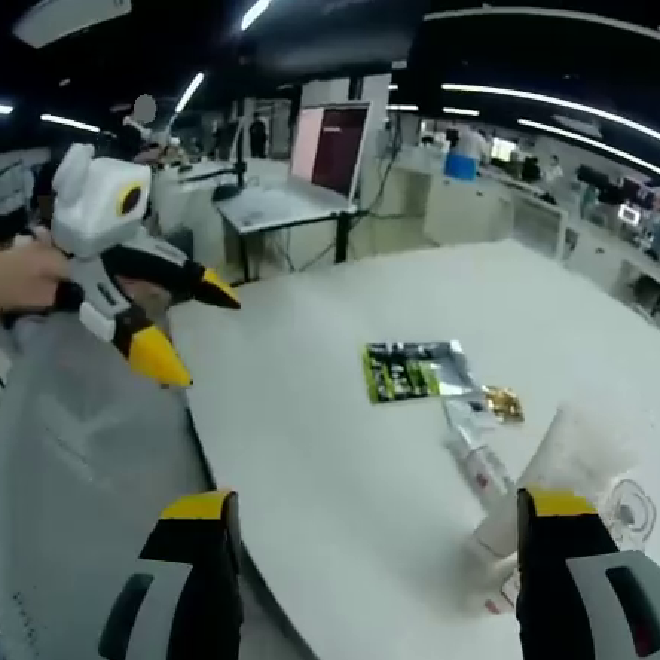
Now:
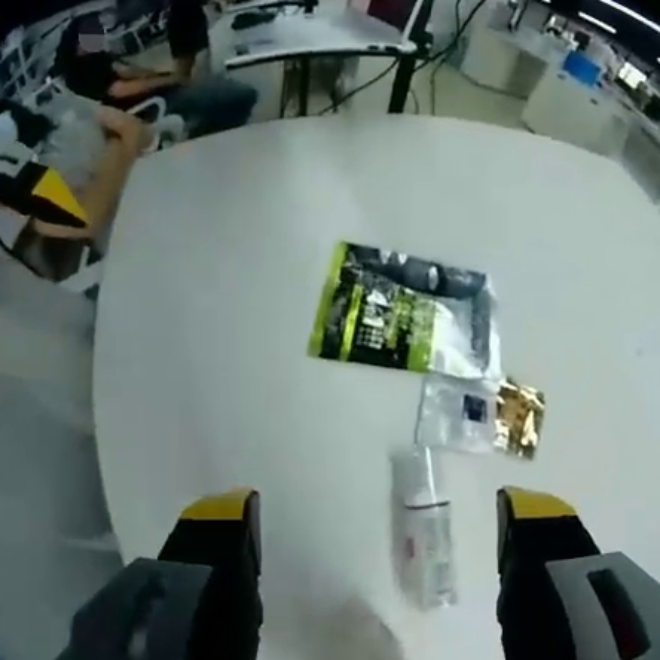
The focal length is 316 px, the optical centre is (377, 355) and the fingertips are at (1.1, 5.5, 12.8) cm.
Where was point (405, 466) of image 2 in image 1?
[455, 445]
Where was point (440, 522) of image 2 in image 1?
[488, 455]
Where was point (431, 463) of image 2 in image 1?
[466, 433]
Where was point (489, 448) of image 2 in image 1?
[494, 423]
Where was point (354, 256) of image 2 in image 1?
[373, 350]
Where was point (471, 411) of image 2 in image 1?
[476, 408]
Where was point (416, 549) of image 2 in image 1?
[485, 475]
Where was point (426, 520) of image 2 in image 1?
[481, 456]
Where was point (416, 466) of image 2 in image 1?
[461, 441]
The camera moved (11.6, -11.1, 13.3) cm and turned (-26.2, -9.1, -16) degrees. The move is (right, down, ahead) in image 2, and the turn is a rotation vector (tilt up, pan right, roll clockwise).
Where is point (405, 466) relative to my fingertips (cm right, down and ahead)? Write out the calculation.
In image 1: (455, 445)
Lens distortion: small
With the camera's turn undone = (455, 445) rotated by (26.2, 9.1, 16) degrees = (498, 325)
Shift in y = 325 − 466 = -141 px
Pixels from centre = 325 − 355 = -30 px
Depth = (focal length × move down − pixels from centre × move ahead) / shift = (316 × (-11.1) − (-30) × 13.3) / (-141) = (-3507.6 − (-399)) / (-141) = -3108.6 / (-141) = 22.0 cm
Right of the camera ≈ 2.0 cm
Down from the camera ≈ 8.1 cm
Offset = (right, down, depth) − fingertips = (2.0, 8.1, 22.0) − (1.1, 5.5, 12.8) = (0.9, 2.6, 9.2) cm
Between the fingers? no
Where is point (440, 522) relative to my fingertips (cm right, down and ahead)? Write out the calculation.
In image 1: (488, 455)
Lens distortion: noticeable, but triangulation still works here
With the camera's turn undone = (488, 455) rotated by (26.2, 9.1, 16) degrees = (527, 344)
Shift in y = 344 − 522 = -178 px
Pixels from centre = 344 − 355 = -11 px
Depth = (focal length × move down − pixels from centre × move ahead) / shift = (316 × (-11.1) − (-11) × 13.3) / (-178) = (-3507.6 − (-146.3)) / (-178) = -3361.3 / (-178) = 18.9 cm
Right of the camera ≈ 4.2 cm
Down from the camera ≈ 11.3 cm
Offset = (right, down, depth) − fingertips = (4.2, 11.3, 18.9) − (1.1, 5.5, 12.8) = (3.1, 5.8, 6.1) cm
Between the fingers? no
